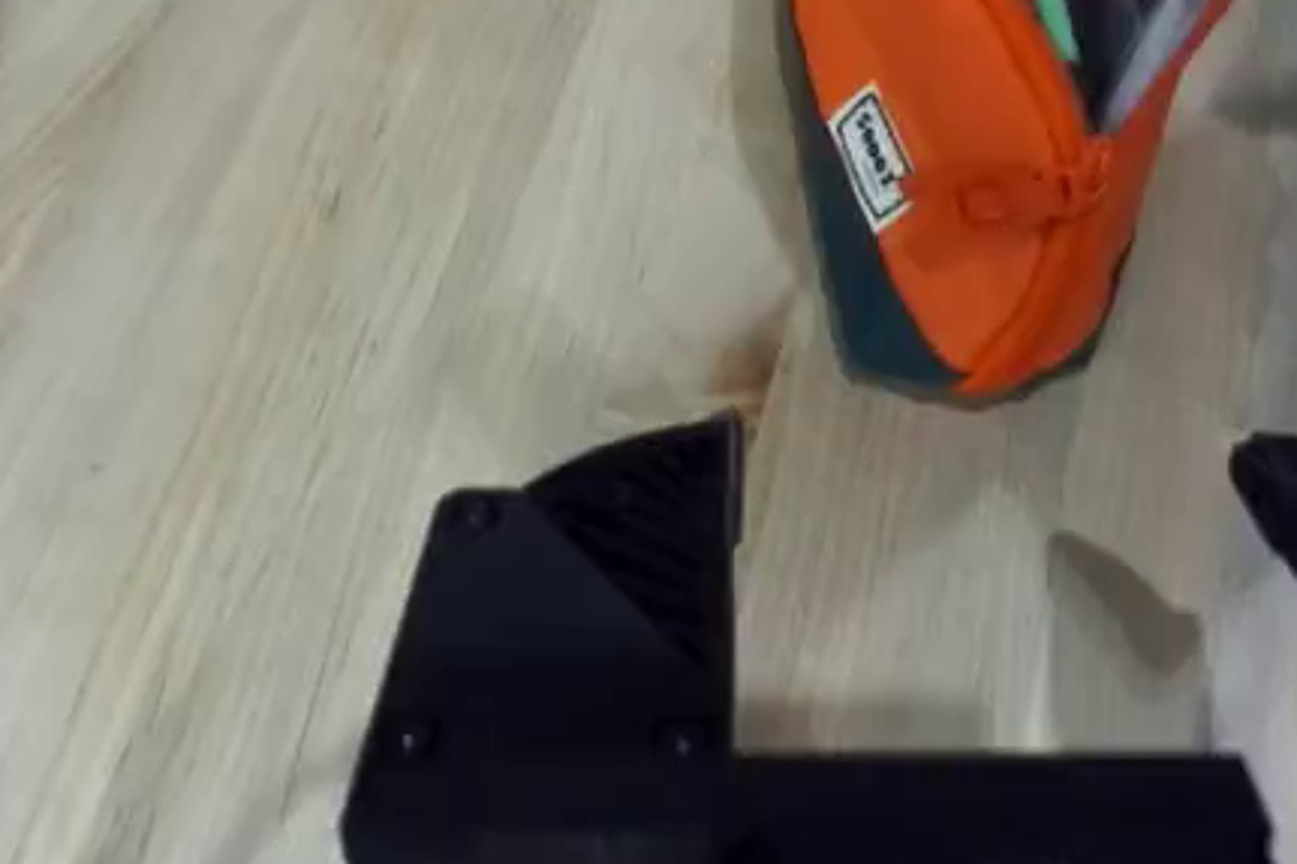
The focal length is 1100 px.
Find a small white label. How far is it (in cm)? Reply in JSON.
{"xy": [862, 121], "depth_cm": 30.4}
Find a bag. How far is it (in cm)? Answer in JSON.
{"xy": [1003, 16], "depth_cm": 26.0}
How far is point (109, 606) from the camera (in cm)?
30.1
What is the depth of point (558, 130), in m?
0.356
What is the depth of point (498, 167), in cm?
35.0
